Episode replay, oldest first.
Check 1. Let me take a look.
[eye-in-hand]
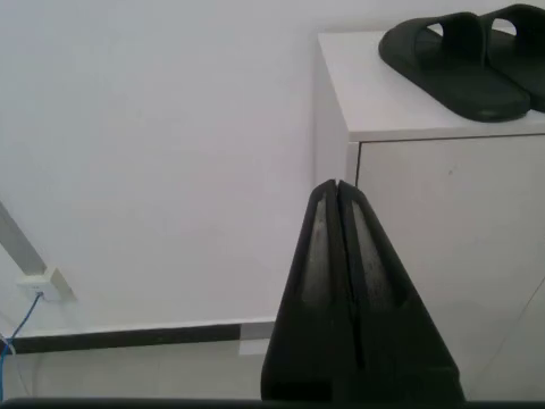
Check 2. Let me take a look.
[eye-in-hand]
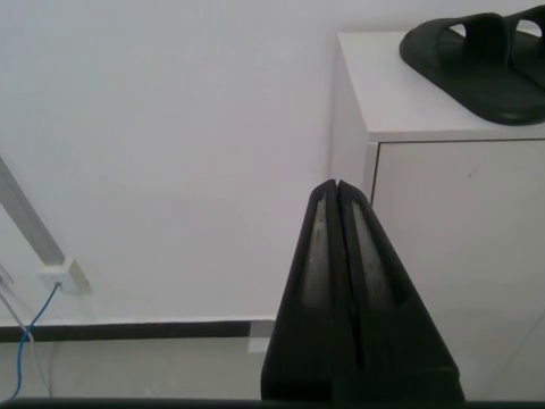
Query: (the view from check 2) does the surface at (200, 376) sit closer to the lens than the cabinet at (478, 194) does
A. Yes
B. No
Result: B
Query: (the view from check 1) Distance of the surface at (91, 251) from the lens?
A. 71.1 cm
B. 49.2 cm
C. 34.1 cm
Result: A
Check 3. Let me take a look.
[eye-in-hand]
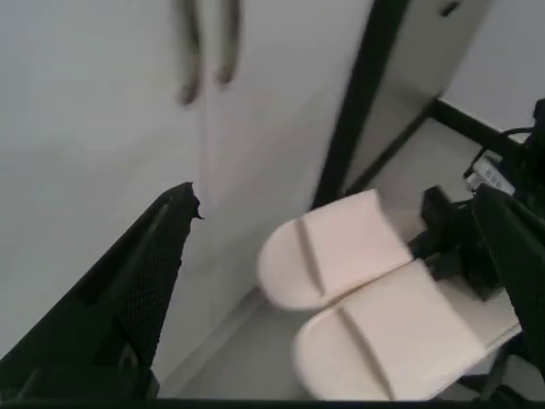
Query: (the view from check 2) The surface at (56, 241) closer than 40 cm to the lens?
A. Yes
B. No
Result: B
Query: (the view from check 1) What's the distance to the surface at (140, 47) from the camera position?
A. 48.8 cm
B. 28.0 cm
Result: A
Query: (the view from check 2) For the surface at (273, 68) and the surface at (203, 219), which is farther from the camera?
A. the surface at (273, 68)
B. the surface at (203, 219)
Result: B
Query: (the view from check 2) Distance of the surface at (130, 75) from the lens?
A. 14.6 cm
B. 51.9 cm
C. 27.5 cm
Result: B
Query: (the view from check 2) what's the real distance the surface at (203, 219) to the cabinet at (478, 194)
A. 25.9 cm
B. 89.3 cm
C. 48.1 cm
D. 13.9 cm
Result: C
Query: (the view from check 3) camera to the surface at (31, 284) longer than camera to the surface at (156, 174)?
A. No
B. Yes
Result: A
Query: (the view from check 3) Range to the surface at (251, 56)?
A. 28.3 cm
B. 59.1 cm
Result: A
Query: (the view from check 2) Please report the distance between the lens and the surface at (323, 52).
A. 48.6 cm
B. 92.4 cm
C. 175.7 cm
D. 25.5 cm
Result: A
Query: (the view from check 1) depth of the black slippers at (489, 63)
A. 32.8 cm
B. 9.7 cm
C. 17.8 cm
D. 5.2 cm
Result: A
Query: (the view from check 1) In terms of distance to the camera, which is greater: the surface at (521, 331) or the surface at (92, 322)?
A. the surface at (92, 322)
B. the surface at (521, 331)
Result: A
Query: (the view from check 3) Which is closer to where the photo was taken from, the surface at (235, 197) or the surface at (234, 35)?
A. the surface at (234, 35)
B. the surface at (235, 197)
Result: A
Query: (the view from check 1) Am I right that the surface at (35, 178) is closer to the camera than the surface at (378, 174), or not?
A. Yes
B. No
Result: B
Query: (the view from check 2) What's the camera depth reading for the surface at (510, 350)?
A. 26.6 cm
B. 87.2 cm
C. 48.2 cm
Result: C
